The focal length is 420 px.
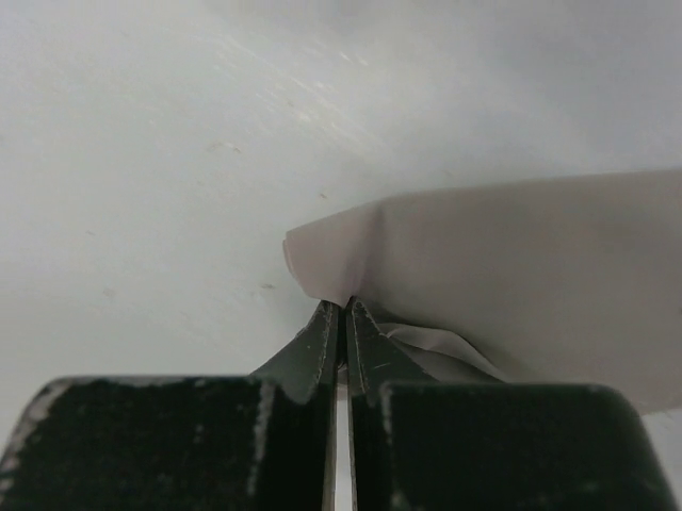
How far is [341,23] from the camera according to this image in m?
0.129

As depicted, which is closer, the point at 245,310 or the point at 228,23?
the point at 228,23

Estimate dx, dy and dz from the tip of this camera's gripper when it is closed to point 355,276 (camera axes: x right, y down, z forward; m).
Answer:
(0.005, -0.010, 0.000)

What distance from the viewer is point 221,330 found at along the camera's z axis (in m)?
0.163

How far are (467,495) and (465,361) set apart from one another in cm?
13.5

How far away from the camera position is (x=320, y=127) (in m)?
0.138

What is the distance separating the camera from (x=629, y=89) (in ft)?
0.411

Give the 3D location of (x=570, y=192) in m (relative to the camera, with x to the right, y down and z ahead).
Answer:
(0.073, -0.022, 0.135)

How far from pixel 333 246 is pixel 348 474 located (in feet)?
0.334

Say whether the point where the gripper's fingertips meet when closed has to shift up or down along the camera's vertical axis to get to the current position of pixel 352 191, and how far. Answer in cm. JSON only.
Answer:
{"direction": "up", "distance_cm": 4.0}

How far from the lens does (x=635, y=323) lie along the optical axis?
0.145 metres

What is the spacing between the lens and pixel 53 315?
0.170 metres

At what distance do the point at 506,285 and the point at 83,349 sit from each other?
171 millimetres

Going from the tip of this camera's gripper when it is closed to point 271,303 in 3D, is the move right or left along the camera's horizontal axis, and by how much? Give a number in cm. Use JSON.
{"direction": "left", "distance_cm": 2.7}

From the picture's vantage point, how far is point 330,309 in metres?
0.128

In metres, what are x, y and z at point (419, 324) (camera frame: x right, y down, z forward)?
(0.027, 0.024, 0.154)

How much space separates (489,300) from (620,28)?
9.2cm

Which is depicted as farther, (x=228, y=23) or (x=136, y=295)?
(x=136, y=295)

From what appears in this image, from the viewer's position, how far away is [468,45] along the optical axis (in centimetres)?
12.7

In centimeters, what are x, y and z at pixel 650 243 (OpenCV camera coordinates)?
(10.0, -0.5, 13.6)

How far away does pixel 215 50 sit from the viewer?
0.442 feet

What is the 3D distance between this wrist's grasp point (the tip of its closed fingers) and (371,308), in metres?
0.011

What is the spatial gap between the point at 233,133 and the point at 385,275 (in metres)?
0.072

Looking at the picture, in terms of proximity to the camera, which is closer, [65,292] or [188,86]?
[188,86]

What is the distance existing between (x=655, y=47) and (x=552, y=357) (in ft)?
0.345
